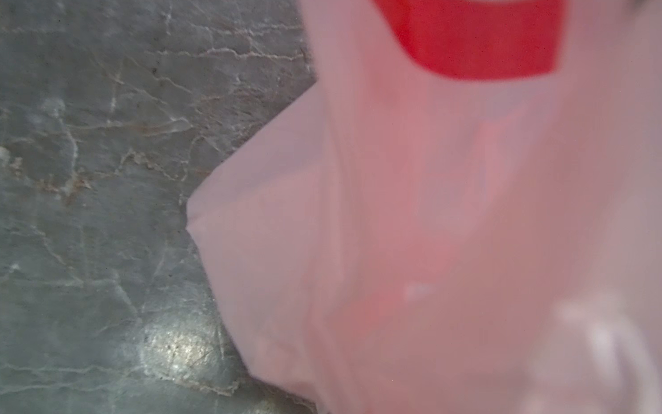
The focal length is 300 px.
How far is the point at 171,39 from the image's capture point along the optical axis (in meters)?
0.104

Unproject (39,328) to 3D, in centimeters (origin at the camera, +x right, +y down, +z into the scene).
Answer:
(-8.8, 3.5, 10.1)

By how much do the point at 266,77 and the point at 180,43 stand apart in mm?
28

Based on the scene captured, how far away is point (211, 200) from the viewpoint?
0.350 ft

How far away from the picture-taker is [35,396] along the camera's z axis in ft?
0.331

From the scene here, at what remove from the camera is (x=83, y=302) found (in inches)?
4.02

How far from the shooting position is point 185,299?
106 mm

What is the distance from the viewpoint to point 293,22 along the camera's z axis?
0.110 metres

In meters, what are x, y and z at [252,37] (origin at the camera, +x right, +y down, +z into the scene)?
(-0.026, -0.054, 0.108)

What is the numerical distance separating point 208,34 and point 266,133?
0.034 metres

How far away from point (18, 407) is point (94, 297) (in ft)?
0.120

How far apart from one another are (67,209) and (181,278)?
0.038 m

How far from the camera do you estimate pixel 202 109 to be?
10.6 centimetres

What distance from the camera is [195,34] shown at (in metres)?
0.105

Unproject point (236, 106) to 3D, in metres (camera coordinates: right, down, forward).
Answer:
(-0.031, -0.032, 0.108)

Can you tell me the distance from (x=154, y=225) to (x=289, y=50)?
7.2 cm

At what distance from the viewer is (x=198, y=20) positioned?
0.105 metres
